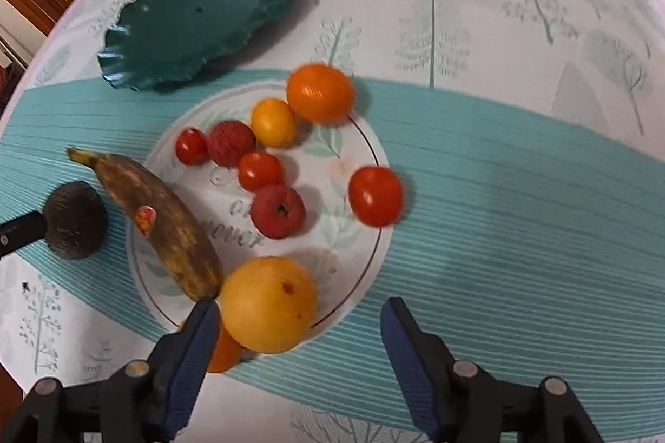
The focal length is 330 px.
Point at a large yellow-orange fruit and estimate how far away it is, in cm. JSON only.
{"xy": [267, 302], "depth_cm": 15.5}
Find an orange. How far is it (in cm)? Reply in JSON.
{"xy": [321, 94], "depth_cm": 19.4}
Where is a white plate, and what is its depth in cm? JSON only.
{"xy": [336, 249], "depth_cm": 20.1}
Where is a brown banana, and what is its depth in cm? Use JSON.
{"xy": [170, 229], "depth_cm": 19.1}
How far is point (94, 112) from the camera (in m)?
0.30
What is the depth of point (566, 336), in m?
0.15
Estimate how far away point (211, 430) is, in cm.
18.4
